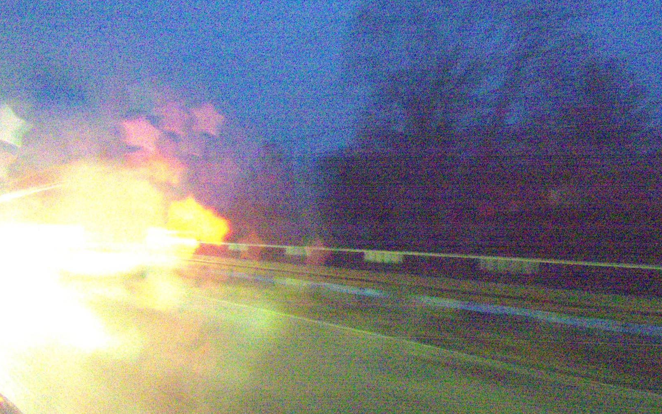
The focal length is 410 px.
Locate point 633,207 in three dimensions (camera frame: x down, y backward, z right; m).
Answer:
(0.01, -20.13, 14.94)

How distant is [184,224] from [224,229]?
727 mm

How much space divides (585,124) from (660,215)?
39.5 feet

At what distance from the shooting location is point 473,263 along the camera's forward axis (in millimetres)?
27160

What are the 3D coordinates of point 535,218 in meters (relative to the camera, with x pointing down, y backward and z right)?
(0.80, -28.35, 14.22)

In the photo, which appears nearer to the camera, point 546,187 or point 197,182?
point 197,182

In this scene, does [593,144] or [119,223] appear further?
[593,144]

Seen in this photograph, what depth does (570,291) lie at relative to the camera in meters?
20.9

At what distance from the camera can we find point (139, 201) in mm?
5623

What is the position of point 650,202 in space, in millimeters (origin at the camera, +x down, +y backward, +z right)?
(-226, -19948, 15643)

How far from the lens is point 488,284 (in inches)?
933

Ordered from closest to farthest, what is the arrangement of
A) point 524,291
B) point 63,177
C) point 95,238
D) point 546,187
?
point 95,238
point 63,177
point 524,291
point 546,187

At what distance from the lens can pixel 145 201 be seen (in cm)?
570

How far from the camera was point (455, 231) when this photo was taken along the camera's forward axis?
31549 millimetres

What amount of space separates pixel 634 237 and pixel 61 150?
80.1ft

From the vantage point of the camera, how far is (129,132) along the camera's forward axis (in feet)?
18.2

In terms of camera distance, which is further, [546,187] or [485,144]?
[485,144]

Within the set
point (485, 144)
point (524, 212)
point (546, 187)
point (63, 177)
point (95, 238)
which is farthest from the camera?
point (485, 144)

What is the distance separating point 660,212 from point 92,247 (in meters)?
25.2

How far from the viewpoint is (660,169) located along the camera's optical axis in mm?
20640

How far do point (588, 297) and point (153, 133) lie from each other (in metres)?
21.0

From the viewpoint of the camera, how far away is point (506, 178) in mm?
28666

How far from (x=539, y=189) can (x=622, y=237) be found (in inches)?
210
